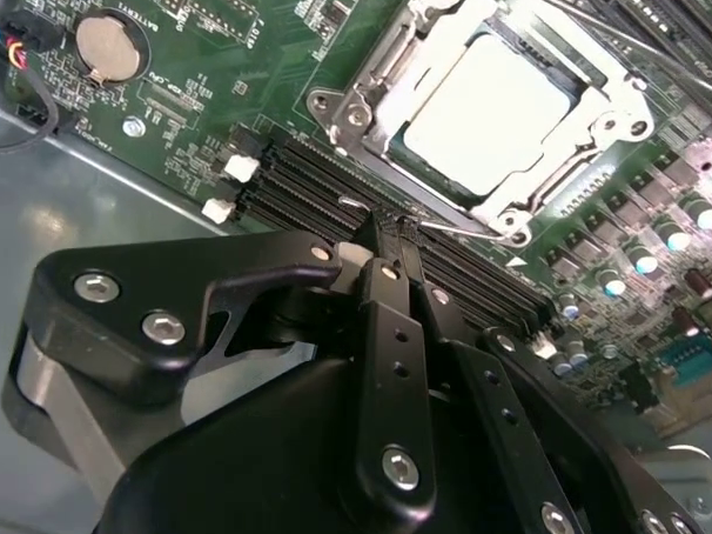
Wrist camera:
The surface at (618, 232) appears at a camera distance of 0.176m.
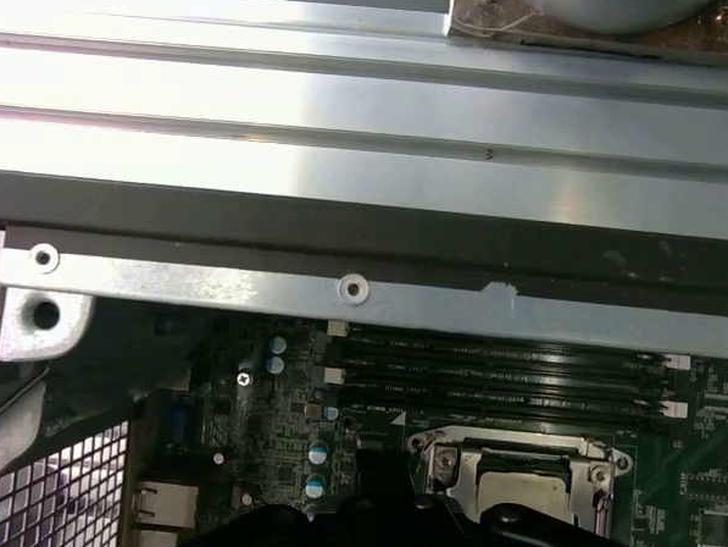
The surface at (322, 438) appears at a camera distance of 0.219m.
